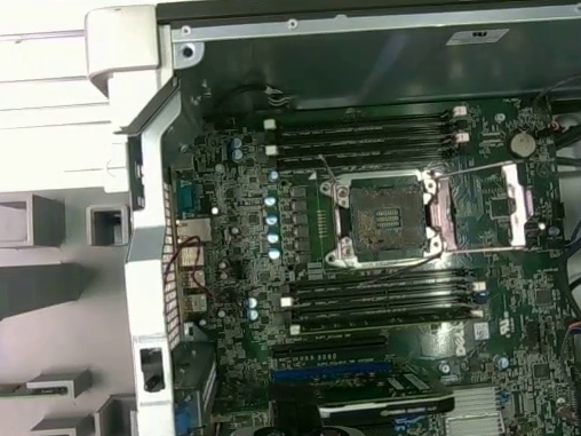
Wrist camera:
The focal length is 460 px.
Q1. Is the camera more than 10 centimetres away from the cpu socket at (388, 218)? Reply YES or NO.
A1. YES.

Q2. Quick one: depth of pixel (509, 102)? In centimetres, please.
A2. Roughly 37.9 centimetres.

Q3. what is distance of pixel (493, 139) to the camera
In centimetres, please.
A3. That's 37.6 centimetres.

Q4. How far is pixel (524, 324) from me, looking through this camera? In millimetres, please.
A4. Its depth is about 368 millimetres.

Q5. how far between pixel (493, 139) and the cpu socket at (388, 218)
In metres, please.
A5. Approximately 0.109 metres.

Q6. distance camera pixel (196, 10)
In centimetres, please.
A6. Roughly 21.1 centimetres from the viewpoint.

